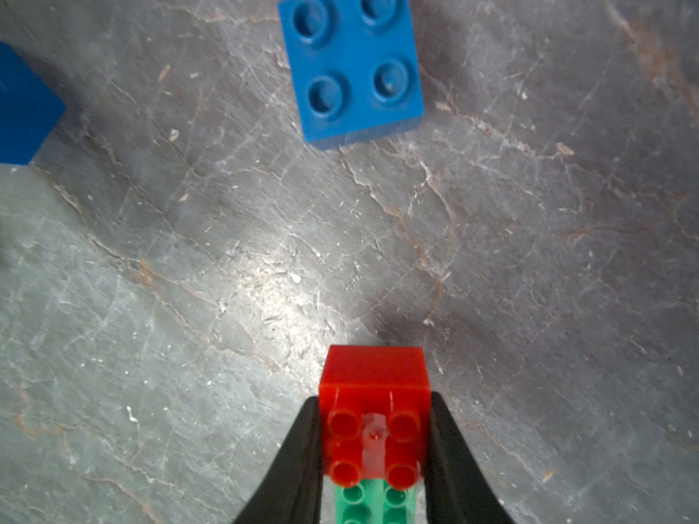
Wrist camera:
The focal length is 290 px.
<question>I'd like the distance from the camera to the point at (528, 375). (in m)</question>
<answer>It's 0.119 m away.</answer>
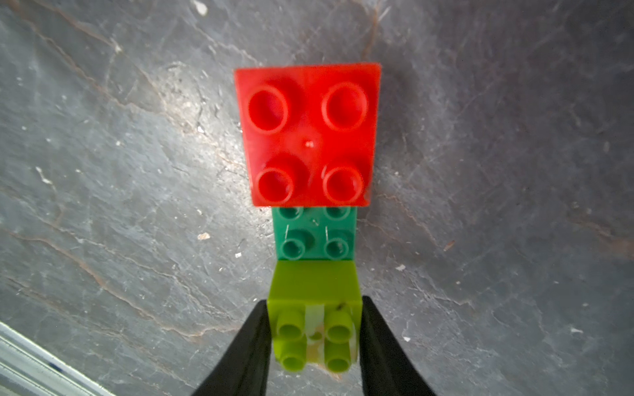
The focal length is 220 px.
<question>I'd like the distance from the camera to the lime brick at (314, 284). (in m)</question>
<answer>It's 0.082 m away.</answer>
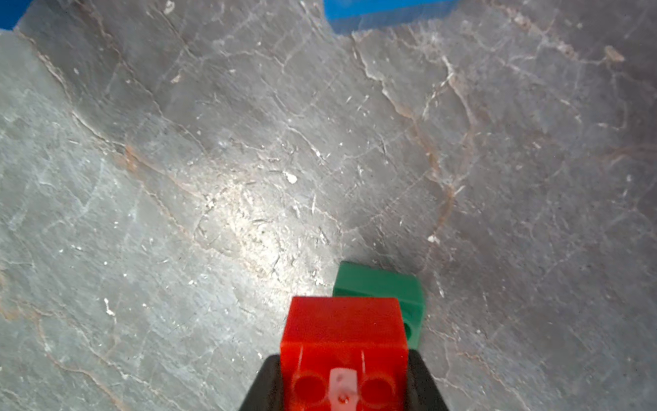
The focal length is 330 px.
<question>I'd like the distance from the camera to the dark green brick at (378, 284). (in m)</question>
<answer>It's 0.122 m away.</answer>
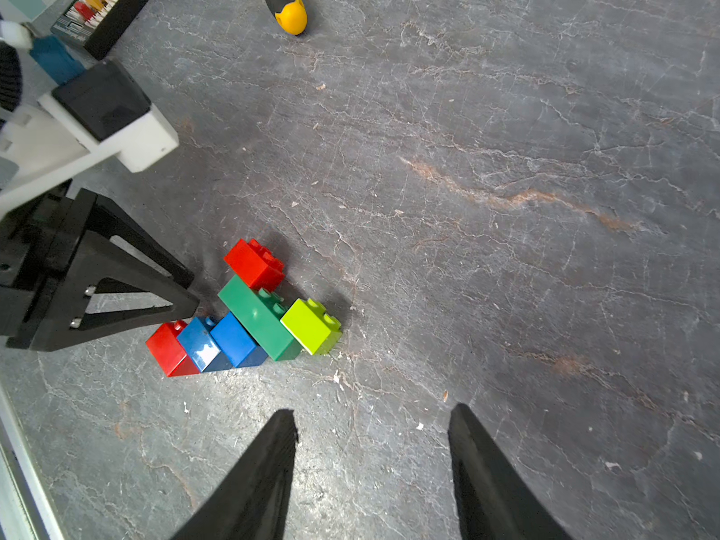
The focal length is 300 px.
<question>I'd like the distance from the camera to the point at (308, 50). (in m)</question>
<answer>It's 0.295 m away.</answer>
